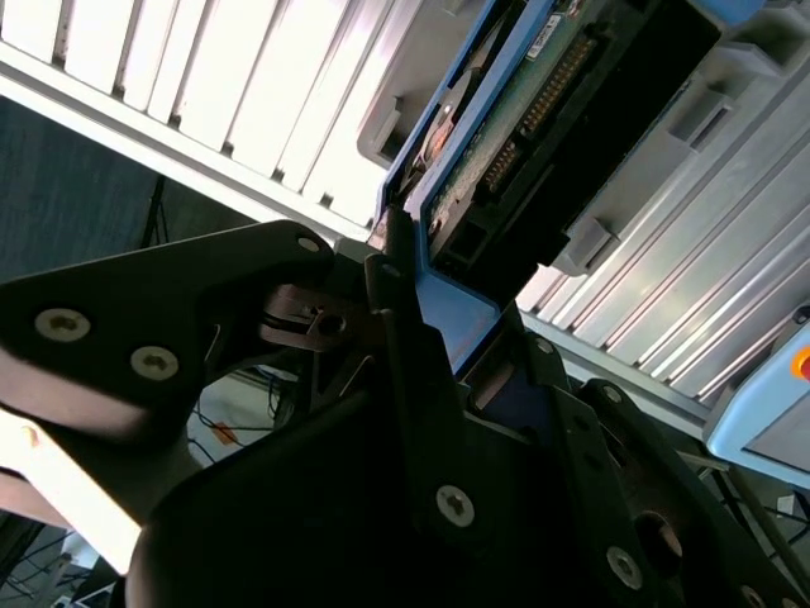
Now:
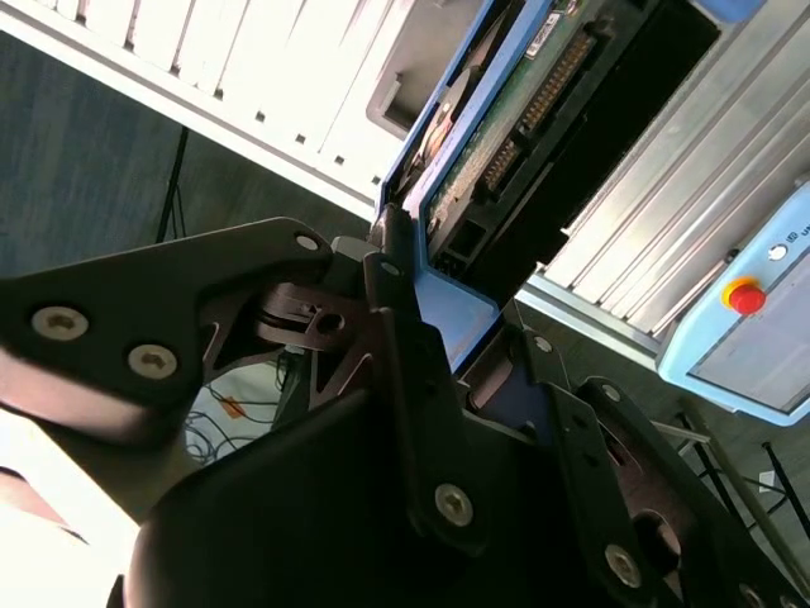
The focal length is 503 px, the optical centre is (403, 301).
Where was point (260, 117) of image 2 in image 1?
[227, 148]
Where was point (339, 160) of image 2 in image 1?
[326, 200]
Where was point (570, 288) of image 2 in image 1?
[603, 348]
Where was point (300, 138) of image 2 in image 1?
[278, 174]
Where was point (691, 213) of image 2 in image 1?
[754, 263]
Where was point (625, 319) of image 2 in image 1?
[668, 383]
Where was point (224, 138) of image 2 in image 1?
[184, 176]
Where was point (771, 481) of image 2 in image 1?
[790, 508]
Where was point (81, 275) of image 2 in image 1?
on the gripper
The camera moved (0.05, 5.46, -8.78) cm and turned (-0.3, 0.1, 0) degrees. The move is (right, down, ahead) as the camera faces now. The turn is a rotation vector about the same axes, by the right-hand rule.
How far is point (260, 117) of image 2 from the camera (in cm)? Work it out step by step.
Same point in image 1: (227, 148)
Lens distortion: small
Without the rotation = (227, 148) rotated by (0.3, -0.1, 0) degrees = (226, 145)
Disparity in x = 226 - 260 = -34 px
Pixels from centre = 226 - 403 = -177 px
Depth = (focal length * move right - pixels from centre * move ahead) / disparity = (503 * 0.05 - (-177) * (-8.78)) / (-34) = (25.15 - 1554.06) / (-34) = -1528.91 / (-34) = 45.0 cm
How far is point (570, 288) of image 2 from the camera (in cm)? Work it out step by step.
Same point in image 1: (603, 348)
Lens distortion: small
Without the rotation = (603, 348) rotated by (0.3, -0.1, 0) degrees = (602, 345)
Disparity in y = 345 - 288 = 57 px
Pixels from centre = 345 - 301 = 44 px
Depth = (focal length * move down - pixels from centre * move ahead) / disparity = (503 * 5.46 - 44 * (-8.78)) / 57 = (2746.38 - (-386.32)) / 57 = 3132.7 / 57 = 55.0 cm
